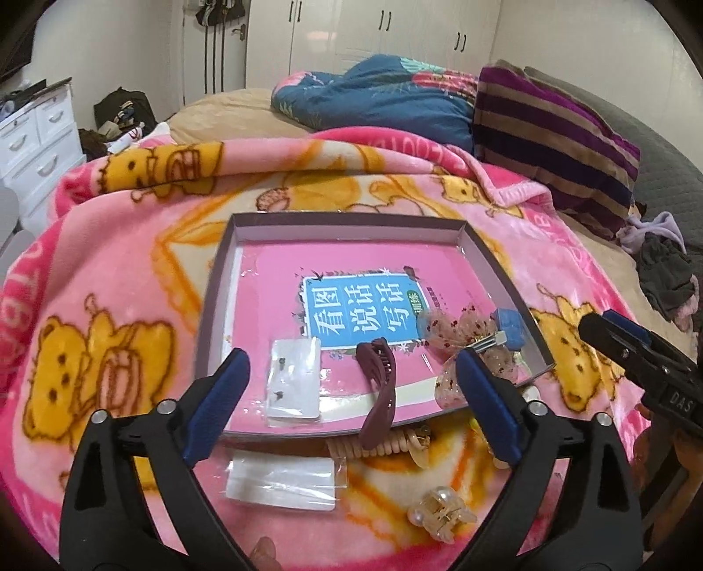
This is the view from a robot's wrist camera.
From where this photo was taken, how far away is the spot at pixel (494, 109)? 18.0 inches.
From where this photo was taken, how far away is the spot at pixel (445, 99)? 19.6 inches.
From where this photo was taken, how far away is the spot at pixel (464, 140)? 20.9 inches.
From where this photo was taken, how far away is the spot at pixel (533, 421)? 2.3 inches.
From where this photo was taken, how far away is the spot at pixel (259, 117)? 29.0 inches.
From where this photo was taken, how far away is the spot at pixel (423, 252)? 13.3 inches.
